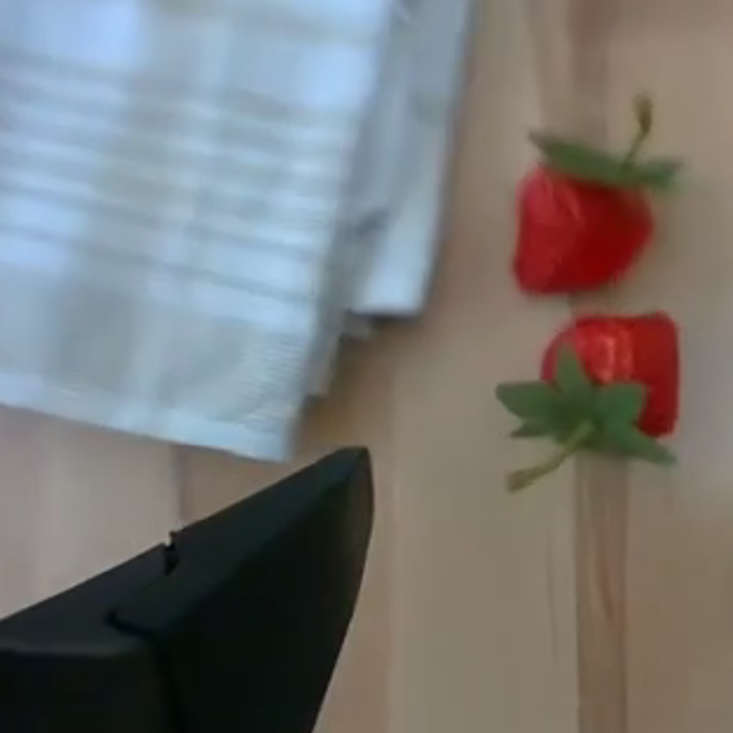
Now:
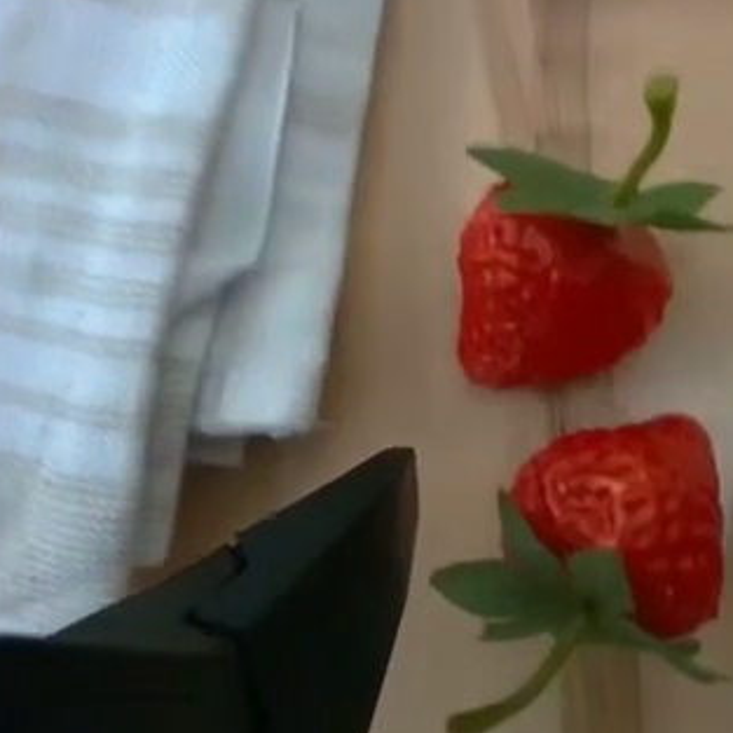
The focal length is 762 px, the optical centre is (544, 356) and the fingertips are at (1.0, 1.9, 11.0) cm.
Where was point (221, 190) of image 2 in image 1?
[368, 158]
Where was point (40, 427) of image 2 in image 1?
[254, 303]
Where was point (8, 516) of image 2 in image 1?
[233, 357]
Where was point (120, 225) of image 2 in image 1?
[306, 180]
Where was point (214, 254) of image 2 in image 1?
[363, 198]
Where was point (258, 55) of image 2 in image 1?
[391, 71]
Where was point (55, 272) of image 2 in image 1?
[265, 208]
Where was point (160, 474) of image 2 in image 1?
[327, 334]
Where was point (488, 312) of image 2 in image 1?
[534, 243]
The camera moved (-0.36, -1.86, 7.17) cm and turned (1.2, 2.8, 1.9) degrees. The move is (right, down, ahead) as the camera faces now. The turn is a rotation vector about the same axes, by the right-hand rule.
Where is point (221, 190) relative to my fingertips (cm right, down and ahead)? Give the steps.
Same point in image 1: (368, 158)
Lens distortion: small
Corrected for the turn = (368, 158) rotated by (-1.2, -2.8, -1.9) degrees = (323, 179)
Parallax in x = 323 - 221 = 102 px
Pixels from centre = 323 - 544 = -221 px
Depth = (focal length · move right - pixels from centre · move ahead) / parallax = (762 · (-0.36) - (-221) · 7.17) / 102 = (-274.32 - (-1584.57)) / 102 = 1310.25 / 102 = 12.8 cm
Right of the camera = (x - centre x) · depth / focal length = (221 - 544) · 12.8 / 762 = -5.4 cm
Down from the camera = (y - centre y) · depth / focal length = (190 - 356) · 12.8 / 762 = -2.8 cm
From the fingertips = (right, down, depth) - fingertips = (-5.4, -2.8, 12.8) - (1.0, 1.9, 11.0) = (-6.4, -4.7, 1.8) cm
Would the fingertips close on that exact spot? no
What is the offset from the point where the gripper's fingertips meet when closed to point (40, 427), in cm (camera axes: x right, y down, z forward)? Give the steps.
Same point in image 1: (254, 303)
Lens distortion: small
Corrected for the turn = (254, 303) rotated by (-1.2, -2.8, -1.9) degrees = (210, 329)
Parallax in x = 210 - 40 = 170 px
Pixels from centre = 210 - 544 = -334 px
Depth = (focal length · move right - pixels from centre · move ahead) / parallax = (762 · (-0.36) - (-334) · 7.17) / 170 = (-274.32 - (-2394.78)) / 170 = 2120.46 / 170 = 12.5 cm
Right of the camera = (x - centre x) · depth / focal length = (40 - 544) · 12.5 / 762 = -8.3 cm
Down from the camera = (y - centre y) · depth / focal length = (427 - 356) · 12.5 / 762 = 1.2 cm
From the fingertips = (right, down, depth) - fingertips = (-8.3, 1.2, 12.5) - (1.0, 1.9, 11.0) = (-9.3, -0.7, 1.5) cm
Would the fingertips close on that exact spot? no
